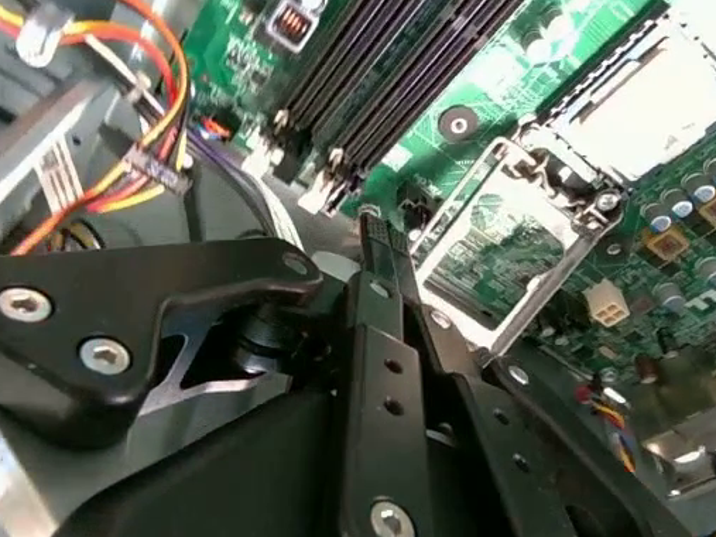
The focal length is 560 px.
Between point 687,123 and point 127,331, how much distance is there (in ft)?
0.524

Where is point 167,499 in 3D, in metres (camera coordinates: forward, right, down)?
(0.059, -0.021, 0.025)

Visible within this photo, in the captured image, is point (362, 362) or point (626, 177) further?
point (626, 177)

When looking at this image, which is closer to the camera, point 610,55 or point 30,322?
point 30,322

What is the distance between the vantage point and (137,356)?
7.3 centimetres

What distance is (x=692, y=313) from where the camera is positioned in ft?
0.717

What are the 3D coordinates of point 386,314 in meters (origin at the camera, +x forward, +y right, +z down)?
(0.115, 0.006, 0.009)

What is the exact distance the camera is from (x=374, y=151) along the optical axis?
0.176 metres

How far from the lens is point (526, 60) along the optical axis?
0.161 metres

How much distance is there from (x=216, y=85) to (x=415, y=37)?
6.2 centimetres

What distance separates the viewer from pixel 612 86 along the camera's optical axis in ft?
0.520

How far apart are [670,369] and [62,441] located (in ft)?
0.761

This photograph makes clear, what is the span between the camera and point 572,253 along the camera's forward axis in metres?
0.191

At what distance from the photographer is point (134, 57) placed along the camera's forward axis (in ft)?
0.525

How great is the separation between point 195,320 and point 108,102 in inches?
4.01

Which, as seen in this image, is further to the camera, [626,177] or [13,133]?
[626,177]

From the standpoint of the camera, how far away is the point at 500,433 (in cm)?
9.0

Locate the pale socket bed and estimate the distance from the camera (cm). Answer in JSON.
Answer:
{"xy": [653, 101], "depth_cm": 15.8}
